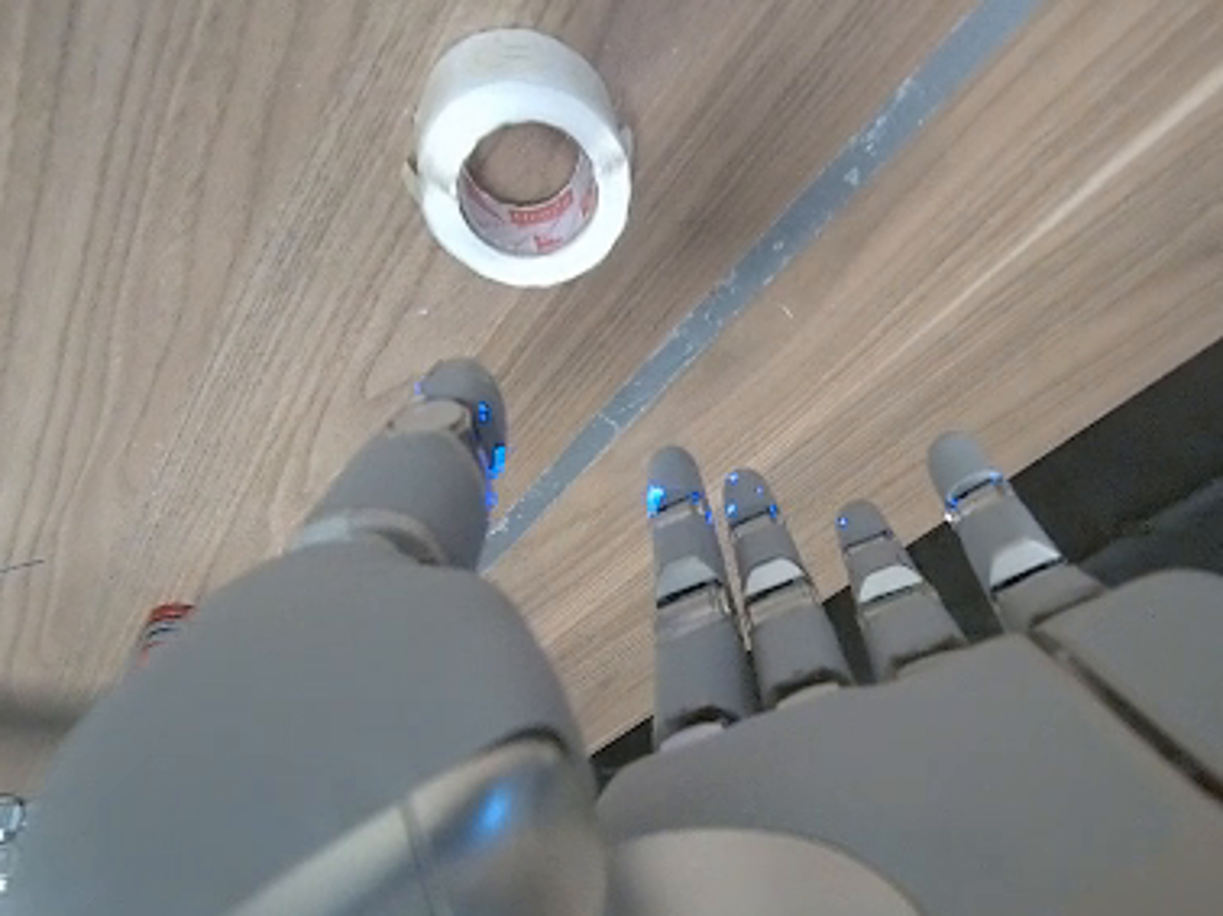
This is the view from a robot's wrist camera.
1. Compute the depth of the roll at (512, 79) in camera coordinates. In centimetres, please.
I'd say 19.9 centimetres.
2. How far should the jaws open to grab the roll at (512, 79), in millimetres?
62 millimetres or so.
